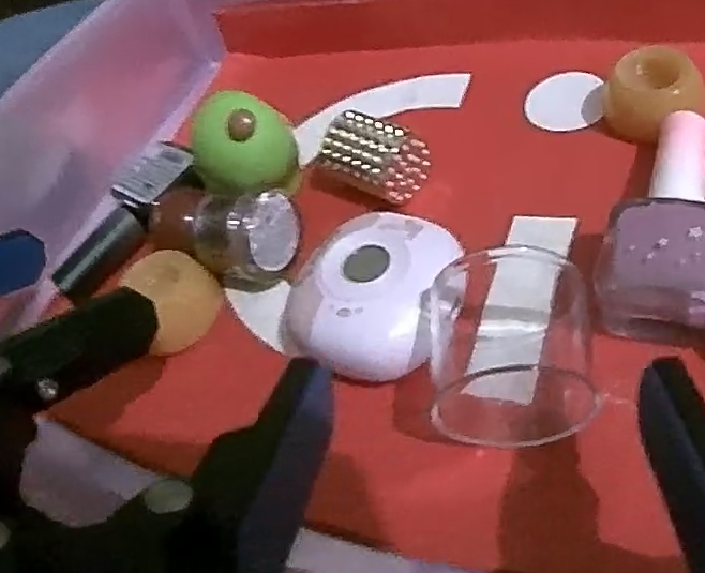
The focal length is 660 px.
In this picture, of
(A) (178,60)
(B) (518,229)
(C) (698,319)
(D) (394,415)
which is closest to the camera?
(C) (698,319)

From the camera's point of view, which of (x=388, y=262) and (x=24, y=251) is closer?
(x=388, y=262)

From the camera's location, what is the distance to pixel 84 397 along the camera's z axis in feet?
0.689

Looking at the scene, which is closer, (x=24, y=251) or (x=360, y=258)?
(x=360, y=258)

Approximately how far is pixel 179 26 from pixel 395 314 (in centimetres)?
21.8

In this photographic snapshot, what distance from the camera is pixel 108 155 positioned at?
0.285 meters

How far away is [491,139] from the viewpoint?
0.229 metres

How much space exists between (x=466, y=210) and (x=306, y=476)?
130 millimetres

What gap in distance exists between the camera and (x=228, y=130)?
0.692ft

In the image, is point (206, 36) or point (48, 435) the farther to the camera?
point (206, 36)

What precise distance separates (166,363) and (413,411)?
85mm

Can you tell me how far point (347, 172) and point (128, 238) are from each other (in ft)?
0.295

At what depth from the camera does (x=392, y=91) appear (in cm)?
26.3

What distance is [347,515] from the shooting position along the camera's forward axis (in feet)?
0.523

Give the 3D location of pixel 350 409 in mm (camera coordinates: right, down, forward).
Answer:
(-1, 34, 180)

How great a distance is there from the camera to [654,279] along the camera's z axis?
14.7 centimetres

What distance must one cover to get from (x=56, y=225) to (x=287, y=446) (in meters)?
0.212

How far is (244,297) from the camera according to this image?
219mm

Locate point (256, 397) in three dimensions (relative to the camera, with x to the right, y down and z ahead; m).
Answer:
(-0.029, 0.033, 0.191)

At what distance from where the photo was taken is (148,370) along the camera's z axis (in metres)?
0.210

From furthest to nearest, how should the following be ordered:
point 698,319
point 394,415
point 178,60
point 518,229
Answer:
point 178,60
point 518,229
point 394,415
point 698,319

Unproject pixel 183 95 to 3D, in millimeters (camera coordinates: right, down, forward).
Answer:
(-88, -93, 317)

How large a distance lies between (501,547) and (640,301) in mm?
68
